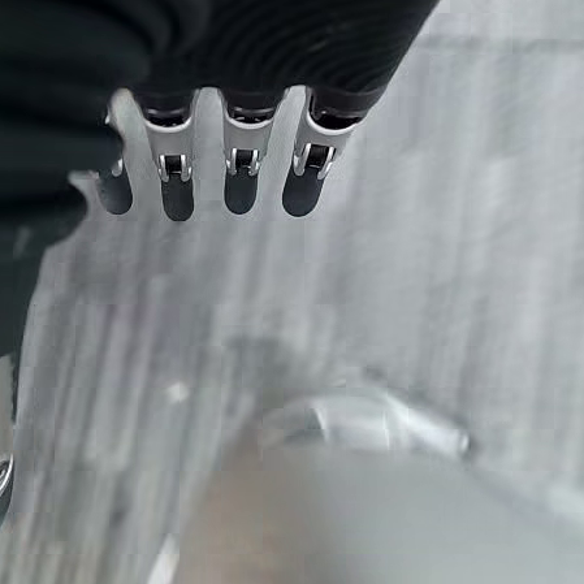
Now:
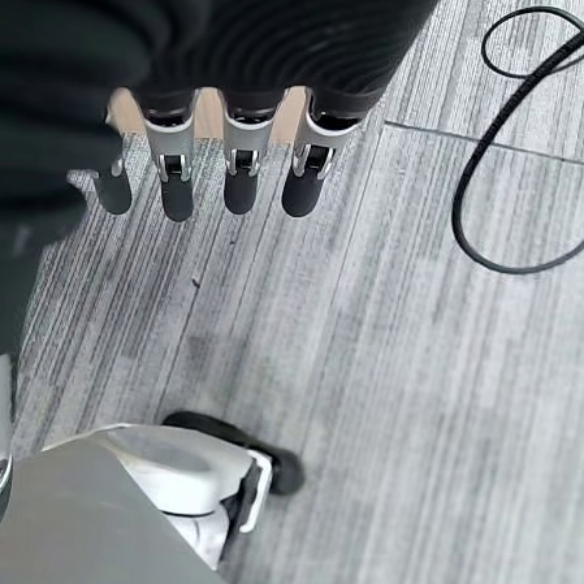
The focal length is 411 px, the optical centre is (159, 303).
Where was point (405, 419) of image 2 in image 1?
[390, 301]
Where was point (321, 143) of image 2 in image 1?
on the gripper
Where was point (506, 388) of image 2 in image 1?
[476, 264]
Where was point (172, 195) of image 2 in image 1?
on the gripper
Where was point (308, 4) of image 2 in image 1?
on the gripper
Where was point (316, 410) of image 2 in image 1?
[314, 304]
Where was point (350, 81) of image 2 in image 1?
on the gripper
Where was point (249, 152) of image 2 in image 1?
on the gripper
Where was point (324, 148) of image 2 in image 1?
on the gripper
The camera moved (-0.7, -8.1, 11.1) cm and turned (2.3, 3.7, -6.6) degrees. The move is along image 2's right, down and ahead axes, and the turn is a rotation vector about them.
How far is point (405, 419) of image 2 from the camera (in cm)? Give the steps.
Match in image 1: (390, 301)
Lens distortion: small
Corrected for the turn = (390, 301) rotated by (-2.3, -3.7, 6.6) degrees = (355, 342)
Disparity in y = 342 - 419 = -77 px
Pixels from centre = 342 - 303 = 39 px
Depth = (focal length * move down - pixels from centre * move ahead) / disparity = (411 * (-8.1) - 39 * 11.1) / (-77) = (-3329.1 - 432.9) / (-77) = -3762 / (-77) = 48.9 cm
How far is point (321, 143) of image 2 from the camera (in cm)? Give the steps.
Match in image 1: it moves with the camera, so can't triangulate
Depth by eye ≈ 13.7 cm
